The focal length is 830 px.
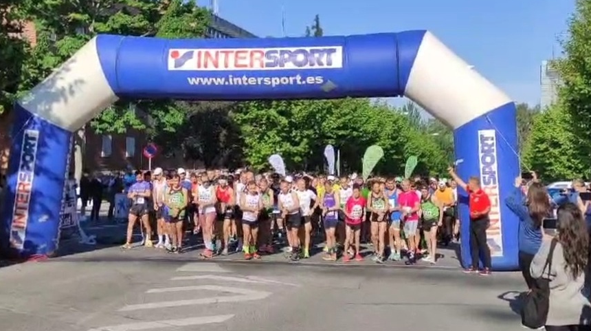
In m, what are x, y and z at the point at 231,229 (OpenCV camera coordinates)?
(-1.27, 1.27, 16.58)

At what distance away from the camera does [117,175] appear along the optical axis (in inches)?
1220

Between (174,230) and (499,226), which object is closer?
(499,226)

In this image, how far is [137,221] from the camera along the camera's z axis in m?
20.0

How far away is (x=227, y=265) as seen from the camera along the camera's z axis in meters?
14.3

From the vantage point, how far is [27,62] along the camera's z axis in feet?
49.6

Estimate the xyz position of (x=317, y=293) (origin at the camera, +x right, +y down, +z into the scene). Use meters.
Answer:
(0.31, 1.75, 11.36)

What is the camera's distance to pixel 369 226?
59.8 ft

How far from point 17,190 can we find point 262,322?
685cm

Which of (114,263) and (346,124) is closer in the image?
(114,263)

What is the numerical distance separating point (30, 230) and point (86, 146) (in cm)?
3397

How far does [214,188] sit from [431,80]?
4.63m

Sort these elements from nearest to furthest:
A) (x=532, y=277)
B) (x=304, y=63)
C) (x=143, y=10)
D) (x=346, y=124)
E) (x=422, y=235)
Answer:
(x=532, y=277), (x=304, y=63), (x=422, y=235), (x=143, y=10), (x=346, y=124)

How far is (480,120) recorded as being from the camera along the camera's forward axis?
13.6 metres

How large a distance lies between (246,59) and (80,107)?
2.99 metres

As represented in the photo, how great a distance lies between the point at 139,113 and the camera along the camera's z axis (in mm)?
41279

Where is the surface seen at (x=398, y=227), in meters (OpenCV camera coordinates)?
(1.94, 1.16, 15.59)

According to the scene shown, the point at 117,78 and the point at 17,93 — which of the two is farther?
the point at 17,93

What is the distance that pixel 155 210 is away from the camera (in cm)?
1753

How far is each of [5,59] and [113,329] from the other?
6.16 meters

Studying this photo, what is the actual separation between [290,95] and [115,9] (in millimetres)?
22978

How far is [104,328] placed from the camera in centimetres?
854

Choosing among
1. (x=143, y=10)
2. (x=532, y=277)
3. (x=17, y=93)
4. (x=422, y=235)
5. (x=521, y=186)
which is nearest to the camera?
(x=532, y=277)
